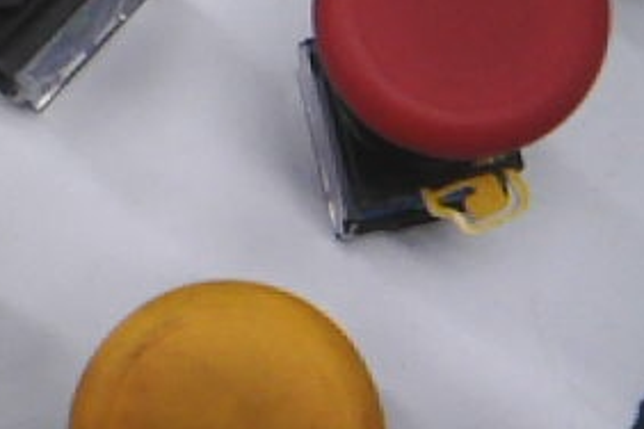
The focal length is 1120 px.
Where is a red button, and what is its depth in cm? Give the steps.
Position in the image: (462, 7)
Edges: (314, 17), (608, 17)
Apparent size = 608 - 314 = 294 px
Physical size ~ 3.8 cm
Distance = focal length * physical size / apparent size = 1120 * 3.8 / 294 = 14.5 cm
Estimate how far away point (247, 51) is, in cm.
21.9
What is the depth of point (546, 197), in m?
0.214
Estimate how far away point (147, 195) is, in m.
0.213
